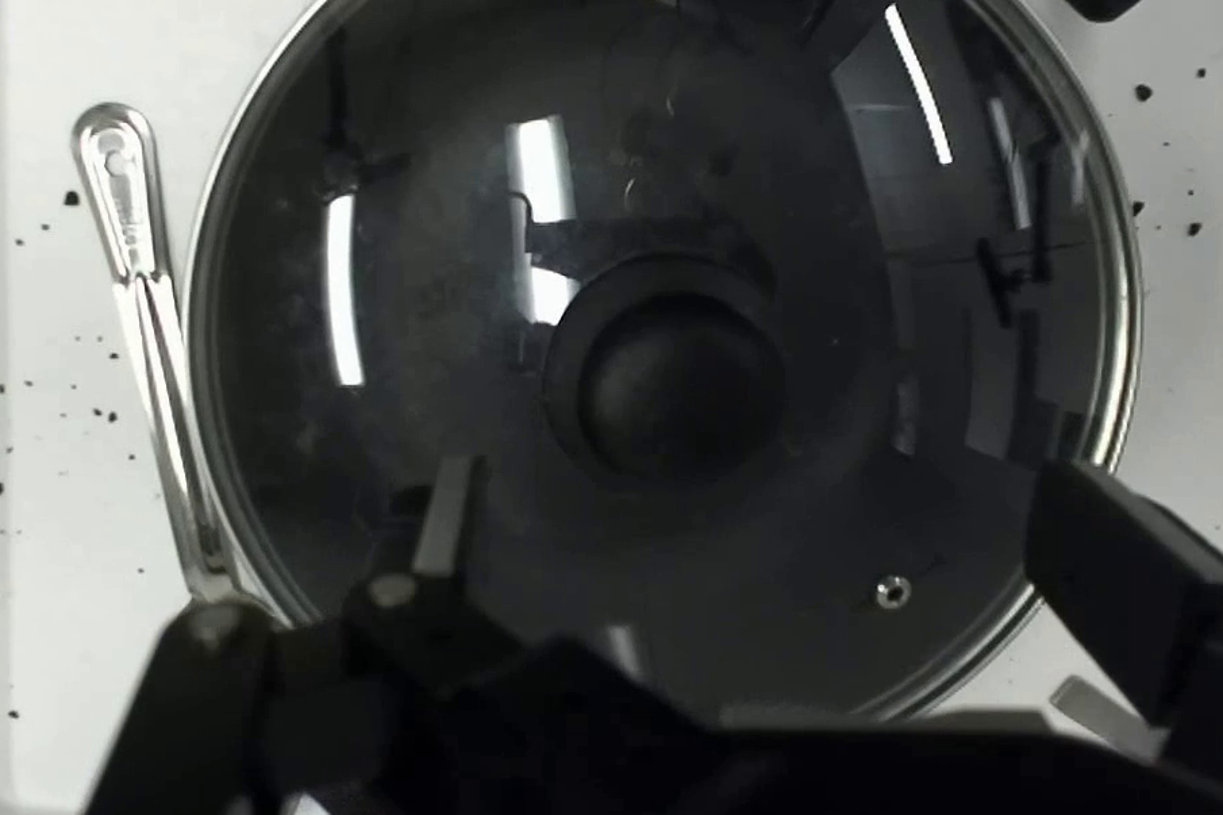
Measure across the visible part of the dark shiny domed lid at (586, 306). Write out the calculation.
Actual span ≈ 24.9 cm
Opposite edges: (191, 306), (1131, 306)
Span in the image = 1131 - 191 = 940 px
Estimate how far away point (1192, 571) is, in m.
0.127
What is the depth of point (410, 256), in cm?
34.0
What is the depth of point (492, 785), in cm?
9.5
